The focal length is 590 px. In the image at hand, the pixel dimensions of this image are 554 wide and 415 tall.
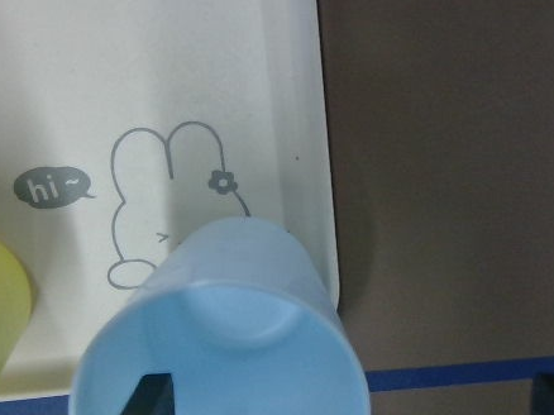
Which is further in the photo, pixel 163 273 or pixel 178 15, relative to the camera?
pixel 178 15

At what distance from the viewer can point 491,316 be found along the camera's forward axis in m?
0.240

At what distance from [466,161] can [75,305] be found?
0.162 m

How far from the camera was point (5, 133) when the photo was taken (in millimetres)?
217

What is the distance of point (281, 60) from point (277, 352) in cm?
11.0

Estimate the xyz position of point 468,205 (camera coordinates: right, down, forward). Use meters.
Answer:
(0.075, -0.001, 0.225)

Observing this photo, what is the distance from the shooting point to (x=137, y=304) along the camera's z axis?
15.0cm

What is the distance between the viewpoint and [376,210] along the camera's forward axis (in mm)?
226

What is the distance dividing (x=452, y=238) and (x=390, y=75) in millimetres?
69

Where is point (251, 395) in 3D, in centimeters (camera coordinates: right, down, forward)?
(-0.9, 6.5, 21.0)

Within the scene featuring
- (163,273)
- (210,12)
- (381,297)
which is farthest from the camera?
(381,297)

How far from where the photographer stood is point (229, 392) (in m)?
0.212

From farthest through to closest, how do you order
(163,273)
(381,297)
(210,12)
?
(381,297)
(210,12)
(163,273)

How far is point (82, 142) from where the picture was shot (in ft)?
0.715

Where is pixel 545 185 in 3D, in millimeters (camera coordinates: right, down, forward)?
(105, -8, 222)

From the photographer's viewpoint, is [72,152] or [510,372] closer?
[72,152]

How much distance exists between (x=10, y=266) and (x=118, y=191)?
46 millimetres

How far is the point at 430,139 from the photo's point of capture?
0.218m

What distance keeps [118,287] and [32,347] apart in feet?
0.143

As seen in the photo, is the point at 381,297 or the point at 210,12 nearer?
the point at 210,12

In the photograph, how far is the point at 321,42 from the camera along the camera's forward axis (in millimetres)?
208

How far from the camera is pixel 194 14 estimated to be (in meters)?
0.204

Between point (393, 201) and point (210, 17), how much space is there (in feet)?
0.317
